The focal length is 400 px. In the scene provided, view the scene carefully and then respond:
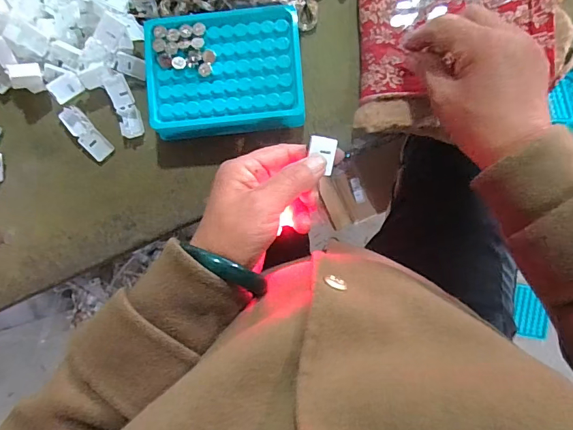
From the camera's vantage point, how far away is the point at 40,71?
1.149ft

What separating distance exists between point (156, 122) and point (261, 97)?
0.090m

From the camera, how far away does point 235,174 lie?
0.278 metres

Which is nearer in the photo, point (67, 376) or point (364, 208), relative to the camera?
point (67, 376)

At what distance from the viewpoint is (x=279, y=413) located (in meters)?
0.192

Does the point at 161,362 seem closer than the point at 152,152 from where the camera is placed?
Yes

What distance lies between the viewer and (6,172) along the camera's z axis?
0.366m

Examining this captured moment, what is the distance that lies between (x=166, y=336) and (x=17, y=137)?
0.259m

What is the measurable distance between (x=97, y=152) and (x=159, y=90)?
0.279ft

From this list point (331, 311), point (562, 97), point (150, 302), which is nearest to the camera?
point (331, 311)

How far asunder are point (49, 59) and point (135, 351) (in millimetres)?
272

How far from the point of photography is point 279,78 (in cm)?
33.5

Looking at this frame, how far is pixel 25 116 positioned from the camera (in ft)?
1.217

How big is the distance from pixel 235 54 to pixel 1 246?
10.67 inches

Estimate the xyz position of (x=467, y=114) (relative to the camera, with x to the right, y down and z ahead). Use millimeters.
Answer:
(124, -69, 274)

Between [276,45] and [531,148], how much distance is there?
21.0 centimetres

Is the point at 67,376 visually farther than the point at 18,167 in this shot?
No

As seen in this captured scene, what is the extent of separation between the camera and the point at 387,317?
23.6cm

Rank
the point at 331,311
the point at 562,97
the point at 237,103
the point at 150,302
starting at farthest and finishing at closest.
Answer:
the point at 562,97
the point at 237,103
the point at 150,302
the point at 331,311

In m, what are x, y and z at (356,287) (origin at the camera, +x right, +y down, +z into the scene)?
(0.045, 0.046, 0.254)

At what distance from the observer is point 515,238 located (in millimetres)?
270

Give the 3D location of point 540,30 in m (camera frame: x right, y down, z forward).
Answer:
(0.212, -0.154, 0.335)

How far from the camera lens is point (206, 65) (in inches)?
13.11
